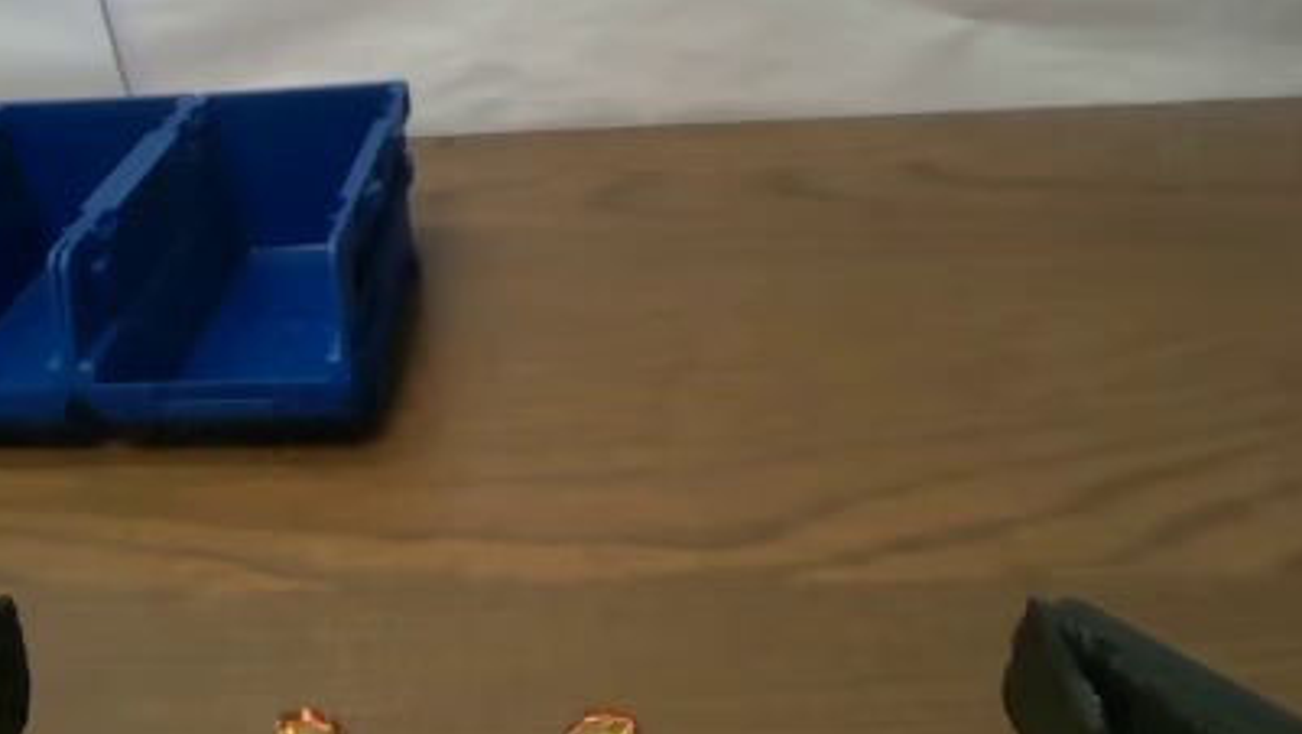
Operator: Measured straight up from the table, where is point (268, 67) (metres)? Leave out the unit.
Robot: 0.049
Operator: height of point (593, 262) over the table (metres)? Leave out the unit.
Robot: 0.000
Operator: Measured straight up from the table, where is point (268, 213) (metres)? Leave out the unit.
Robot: 0.022
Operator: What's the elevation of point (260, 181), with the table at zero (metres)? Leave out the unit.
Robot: 0.039
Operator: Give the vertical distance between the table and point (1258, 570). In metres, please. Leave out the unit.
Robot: 0.000
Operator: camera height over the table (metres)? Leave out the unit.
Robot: 0.248
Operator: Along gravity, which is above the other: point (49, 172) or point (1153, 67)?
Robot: point (49, 172)
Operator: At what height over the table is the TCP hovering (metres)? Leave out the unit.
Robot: 0.170
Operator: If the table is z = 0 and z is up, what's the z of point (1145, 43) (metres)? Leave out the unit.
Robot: 0.039
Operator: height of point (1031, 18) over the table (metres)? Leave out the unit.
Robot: 0.056
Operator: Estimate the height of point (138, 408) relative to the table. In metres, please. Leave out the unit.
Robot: 0.026
